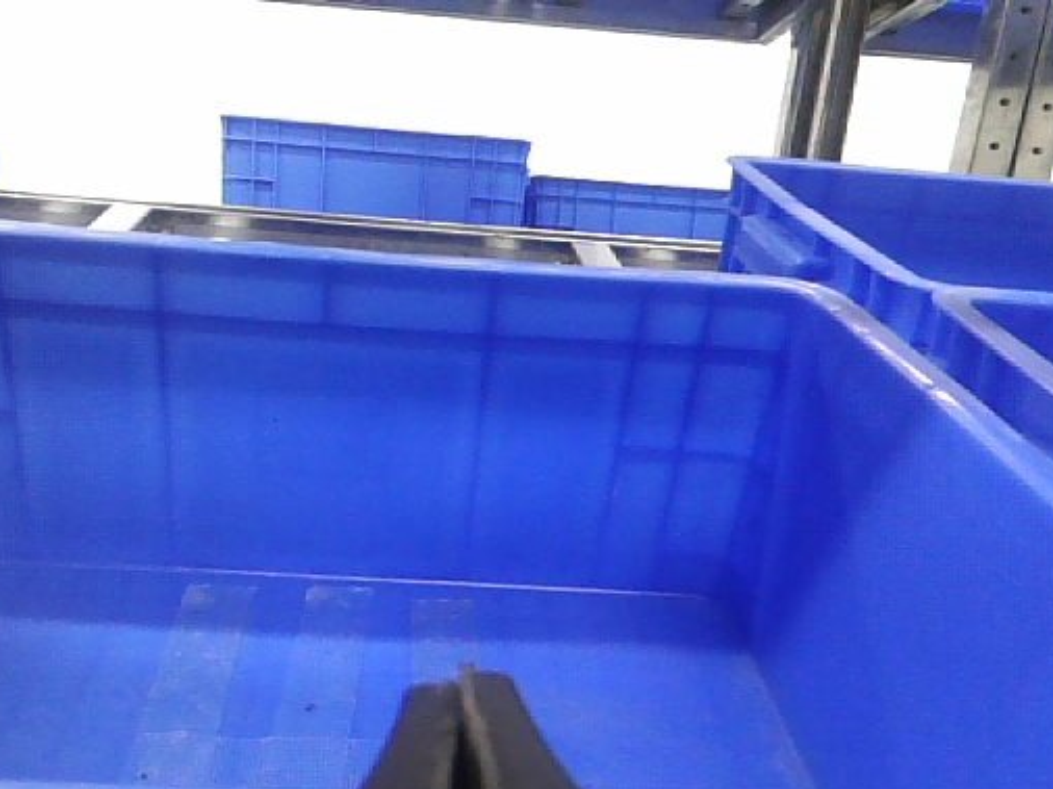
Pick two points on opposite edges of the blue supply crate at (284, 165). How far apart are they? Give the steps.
Actual span ~ 42.2 cm
Opposite edges: (226, 159), (525, 184)
Span in the image = sqrt((525 - 226)**2 + (184 - 159)**2) = 300 px
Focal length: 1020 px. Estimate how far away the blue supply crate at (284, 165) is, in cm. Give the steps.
Distance = focal length * actual span / span in the image = 1020 * 42.2 / 300 = 143.5 cm
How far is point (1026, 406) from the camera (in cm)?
35.9
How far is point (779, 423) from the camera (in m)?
0.448
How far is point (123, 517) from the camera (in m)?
0.470
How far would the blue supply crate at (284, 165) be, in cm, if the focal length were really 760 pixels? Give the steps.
Distance = focal length * actual span / span in the image = 760 * 42.2 / 300 = 106.9 cm
